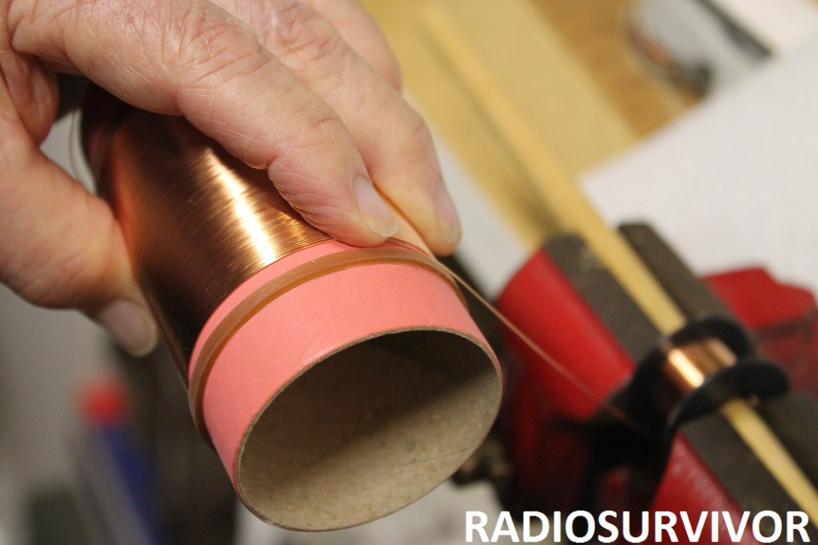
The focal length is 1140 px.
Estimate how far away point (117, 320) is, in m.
0.223
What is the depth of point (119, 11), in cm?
18.6
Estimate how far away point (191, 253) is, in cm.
18.7
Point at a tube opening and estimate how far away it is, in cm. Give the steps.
Location: (367, 431)
Opposite edges: (242, 497), (492, 362)
Size in pixels = sqrt((492 - 242)^2 + (497 - 362)^2) = 284 px
True size ≈ 4.9 cm
Depth = focal length * true size / size in pixels = 1140 * 4.9 / 284 = 19.7 cm
